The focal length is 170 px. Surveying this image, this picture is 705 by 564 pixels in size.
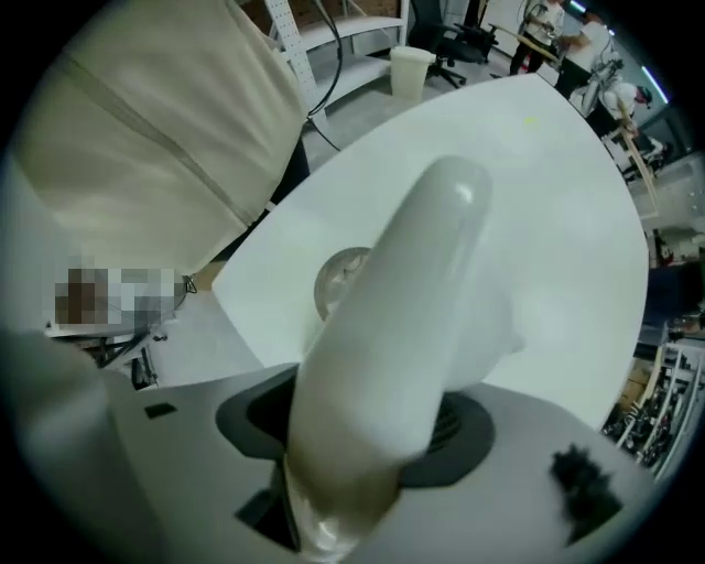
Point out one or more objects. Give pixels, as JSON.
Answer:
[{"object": "white table", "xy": [551, 221]}]

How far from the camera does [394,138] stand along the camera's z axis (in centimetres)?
11.7

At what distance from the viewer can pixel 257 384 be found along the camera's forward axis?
2.32 inches

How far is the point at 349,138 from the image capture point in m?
0.87
